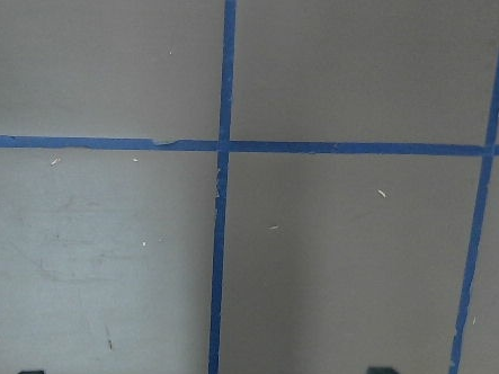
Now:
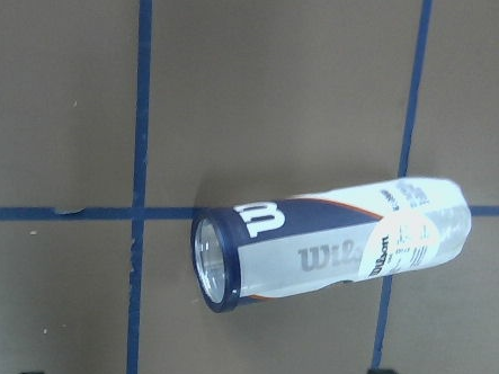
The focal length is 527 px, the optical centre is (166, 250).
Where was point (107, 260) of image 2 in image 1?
[196, 186]
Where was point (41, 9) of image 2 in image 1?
out of view
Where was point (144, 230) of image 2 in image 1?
[229, 160]
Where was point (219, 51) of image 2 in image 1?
out of view
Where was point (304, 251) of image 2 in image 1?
moved
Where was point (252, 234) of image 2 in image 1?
moved
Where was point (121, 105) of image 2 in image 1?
[209, 50]
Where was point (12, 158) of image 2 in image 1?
[120, 97]
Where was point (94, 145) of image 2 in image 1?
[186, 86]
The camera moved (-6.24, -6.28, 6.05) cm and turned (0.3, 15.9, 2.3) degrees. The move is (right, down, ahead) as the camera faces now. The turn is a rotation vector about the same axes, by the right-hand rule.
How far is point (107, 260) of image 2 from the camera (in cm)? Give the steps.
In image 1: (196, 186)
Lens distortion: small
With the camera's turn undone = (196, 186) rotated by (-0.3, -15.9, -2.3) degrees = (45, 189)
Disparity in y = 189 - 260 = -71 px
Pixels from centre = 189 - 250 = -61 px
Depth = (focal length * move down - pixels from centre * move ahead) / disparity = (527 * (-6.28) - (-61) * 6.05) / (-71) = (-3309.56 - (-369.05)) / (-71) = -2940.51 / (-71) = 41.4 cm
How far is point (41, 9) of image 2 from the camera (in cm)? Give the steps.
In image 1: out of view, so can't triangulate
Depth by eye: about 35.9 cm
